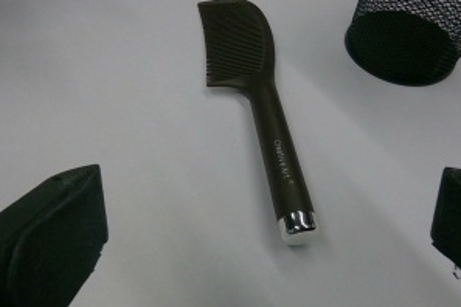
As the camera sees it, getting the cup at pixel column 424, row 10 to the handle at pixel column 292, row 200 takes a move of 8.3cm to the left, 10.7cm down and 3.5cm back.
direction to move the cup to reach the silver ferrule, left or right: left
Vertical direction of the silver ferrule from the cup in the frame: down
